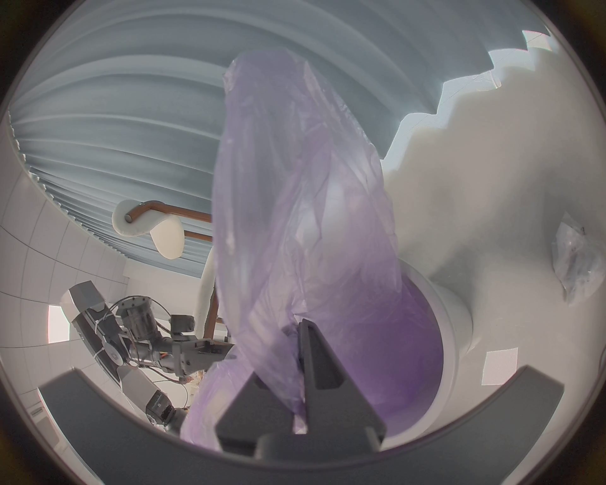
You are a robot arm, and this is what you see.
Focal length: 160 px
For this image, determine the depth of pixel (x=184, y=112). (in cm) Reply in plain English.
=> Estimated at 34.6 centimetres.
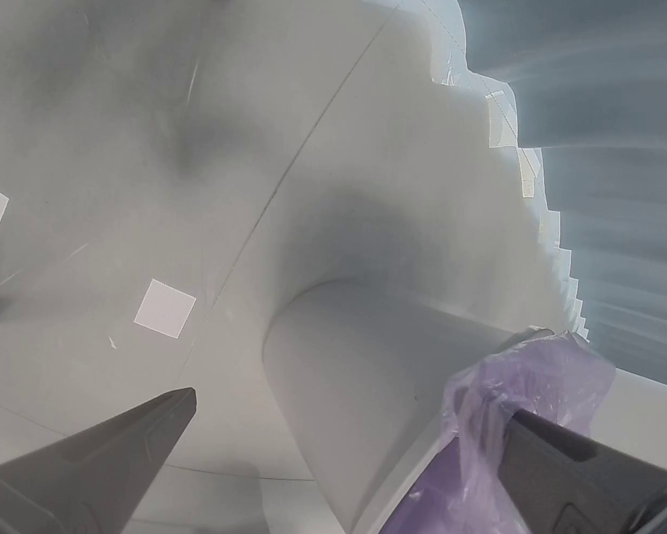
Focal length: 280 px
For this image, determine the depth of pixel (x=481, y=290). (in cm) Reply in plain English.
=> Estimated at 53.1 centimetres.
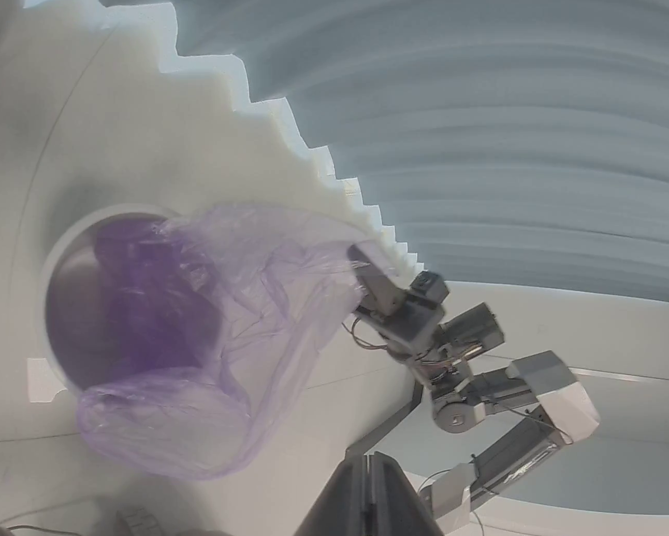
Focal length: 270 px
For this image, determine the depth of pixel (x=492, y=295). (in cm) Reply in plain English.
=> Estimated at 189.4 centimetres.
